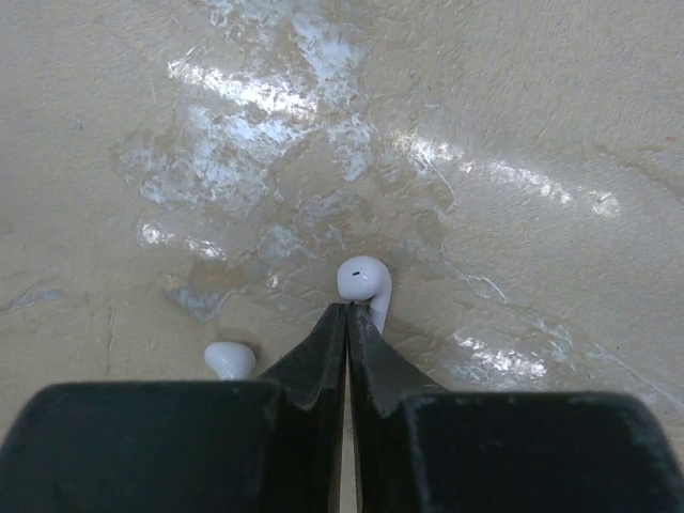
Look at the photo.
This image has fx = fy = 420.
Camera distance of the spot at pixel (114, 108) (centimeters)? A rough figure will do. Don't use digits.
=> fifteen centimetres
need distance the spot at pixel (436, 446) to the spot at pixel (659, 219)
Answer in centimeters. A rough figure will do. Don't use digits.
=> fourteen centimetres
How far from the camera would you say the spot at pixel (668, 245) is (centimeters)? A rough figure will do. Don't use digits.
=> fourteen centimetres
